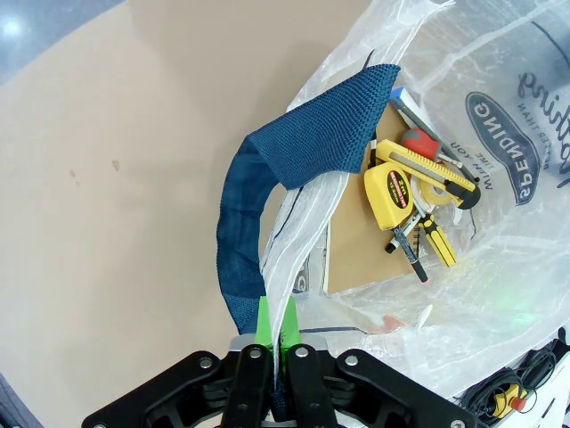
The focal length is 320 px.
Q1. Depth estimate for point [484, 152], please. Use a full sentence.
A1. The distance between the lens and point [484, 152] is 22.2 cm.

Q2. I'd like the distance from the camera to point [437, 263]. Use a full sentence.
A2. Point [437, 263] is at a depth of 27.3 cm.

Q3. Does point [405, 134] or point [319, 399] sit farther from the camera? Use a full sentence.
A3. Of point [405, 134] and point [319, 399], the more remote from the camera is point [405, 134].

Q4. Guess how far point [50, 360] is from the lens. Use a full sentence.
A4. Seen from the camera, point [50, 360] lies at a depth of 33.3 cm.

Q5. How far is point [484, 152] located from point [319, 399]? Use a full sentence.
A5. The 3D distance between point [484, 152] and point [319, 399] comes to 23.3 cm.

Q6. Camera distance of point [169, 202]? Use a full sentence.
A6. Relative to the camera, point [169, 202] sits at a depth of 34.8 cm.

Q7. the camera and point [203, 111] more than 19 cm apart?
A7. Yep.

